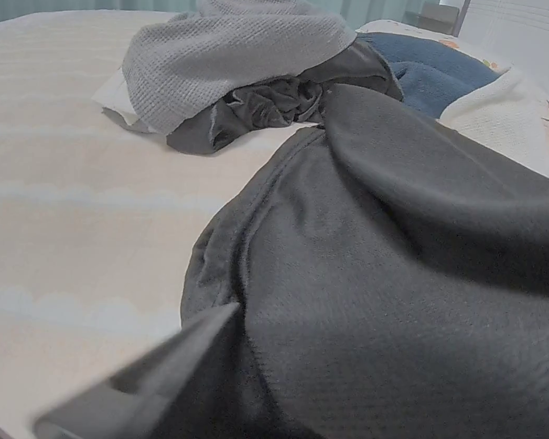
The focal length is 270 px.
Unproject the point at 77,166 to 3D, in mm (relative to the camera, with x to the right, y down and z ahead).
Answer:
(-146, -33, 179)

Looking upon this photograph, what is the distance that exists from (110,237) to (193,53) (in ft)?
0.427

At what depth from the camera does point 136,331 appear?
11.1 centimetres

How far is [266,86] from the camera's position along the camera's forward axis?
0.226 metres

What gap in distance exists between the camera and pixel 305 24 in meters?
0.192

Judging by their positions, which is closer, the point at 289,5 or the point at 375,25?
the point at 289,5

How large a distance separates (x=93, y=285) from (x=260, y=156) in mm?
144

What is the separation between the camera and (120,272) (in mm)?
130

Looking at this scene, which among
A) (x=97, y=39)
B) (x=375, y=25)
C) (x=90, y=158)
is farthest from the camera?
(x=375, y=25)

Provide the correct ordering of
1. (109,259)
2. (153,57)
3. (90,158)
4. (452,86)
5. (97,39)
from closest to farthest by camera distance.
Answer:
(109,259) → (153,57) → (90,158) → (452,86) → (97,39)

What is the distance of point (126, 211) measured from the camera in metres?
0.157

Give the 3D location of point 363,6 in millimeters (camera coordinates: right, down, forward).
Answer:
(419, -1076, 1057)

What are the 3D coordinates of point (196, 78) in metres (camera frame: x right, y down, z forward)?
(-0.059, -0.097, 0.176)

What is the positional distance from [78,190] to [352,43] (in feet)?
0.857

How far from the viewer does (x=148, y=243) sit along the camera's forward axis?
0.473ft

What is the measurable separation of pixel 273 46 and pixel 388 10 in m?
1.418

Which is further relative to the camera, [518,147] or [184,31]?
[518,147]

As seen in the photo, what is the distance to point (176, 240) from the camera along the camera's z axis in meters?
0.148

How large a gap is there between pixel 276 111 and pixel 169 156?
0.103 meters

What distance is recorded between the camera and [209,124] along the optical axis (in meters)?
0.193

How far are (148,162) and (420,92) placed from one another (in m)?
0.280

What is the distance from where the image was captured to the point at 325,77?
0.238 meters
